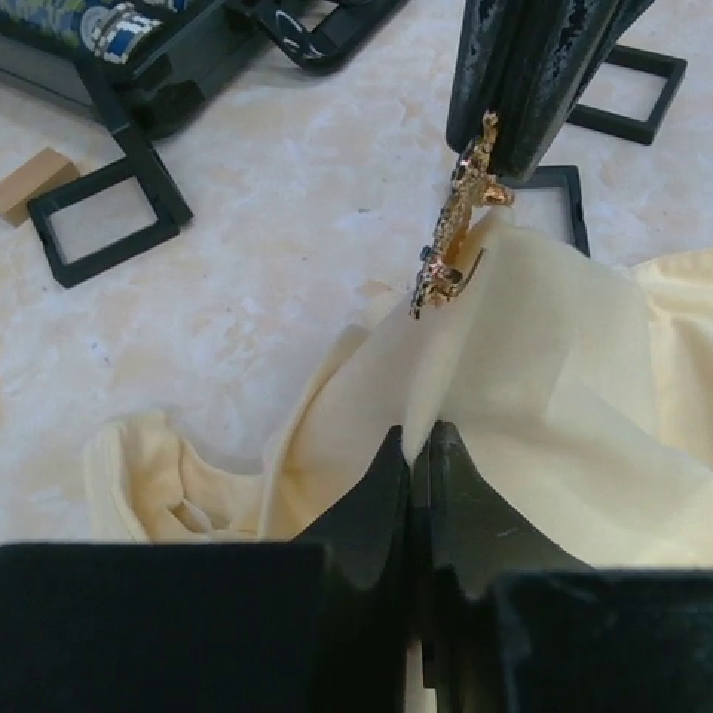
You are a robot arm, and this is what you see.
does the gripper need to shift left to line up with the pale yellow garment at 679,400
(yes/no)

no

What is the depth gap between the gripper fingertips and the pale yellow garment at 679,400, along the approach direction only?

90 mm.

